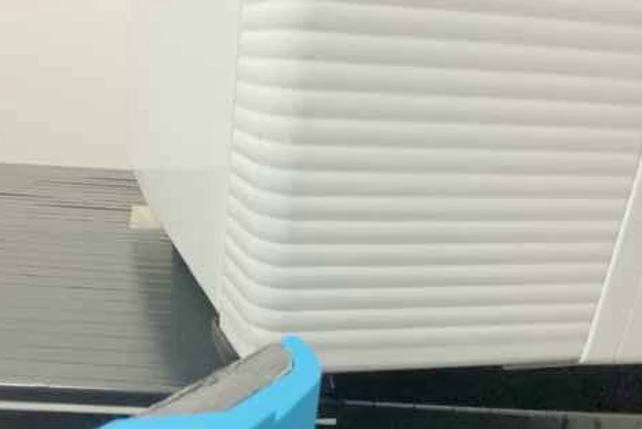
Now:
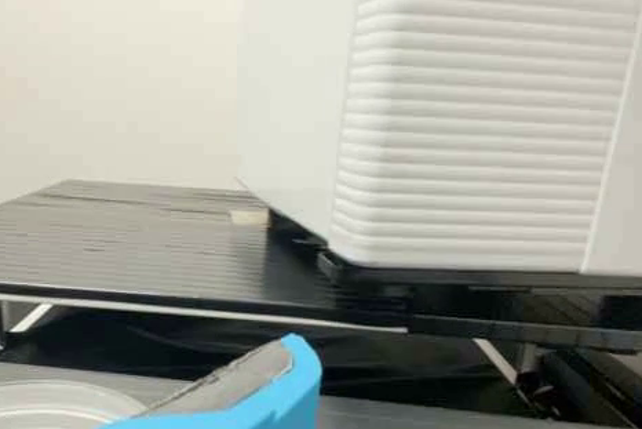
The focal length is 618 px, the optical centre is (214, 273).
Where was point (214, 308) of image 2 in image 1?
[66, 398]
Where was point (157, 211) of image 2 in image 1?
[42, 210]
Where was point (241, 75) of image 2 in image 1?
[136, 40]
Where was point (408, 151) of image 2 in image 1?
[329, 201]
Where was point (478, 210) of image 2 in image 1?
[437, 286]
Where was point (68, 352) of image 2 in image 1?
out of view
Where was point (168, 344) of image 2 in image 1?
hidden
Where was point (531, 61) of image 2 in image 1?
[525, 55]
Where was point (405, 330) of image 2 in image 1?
[334, 422]
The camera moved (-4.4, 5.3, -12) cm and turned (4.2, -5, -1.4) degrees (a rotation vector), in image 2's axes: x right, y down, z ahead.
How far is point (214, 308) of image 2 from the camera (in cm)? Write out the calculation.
Same point in image 1: (66, 398)
Lens distortion: small
Without the rotation = (66, 398) rotated by (-4.2, 5, 1.4) degrees = (116, 440)
Disparity in y = 440 - 308 = 132 px
Pixels from centre = 440 - 273 = 167 px
Depth = (focal length × move down - pixels from centre × move ahead) / disparity = (618 × 5.3 - 167 × (-12)) / 132 = (3275.4 - (-2004)) / 132 = 5279.4 / 132 = 40.0 cm
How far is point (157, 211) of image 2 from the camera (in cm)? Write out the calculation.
Same point in image 1: (42, 210)
Lens distortion: small
Without the rotation = (42, 210) rotated by (-4.2, 5, 1.4) degrees = (101, 253)
Disparity in x = 101 - 157 = -56 px
Pixels from centre = 101 - 214 = -113 px
Depth = (focal length × move right - pixels from centre × move ahead) / disparity = (618 × (-4.4) - (-113) × (-12)) / (-56) = (-2719.2 - 1356) / (-56) = -4075.2 / (-56) = 72.8 cm
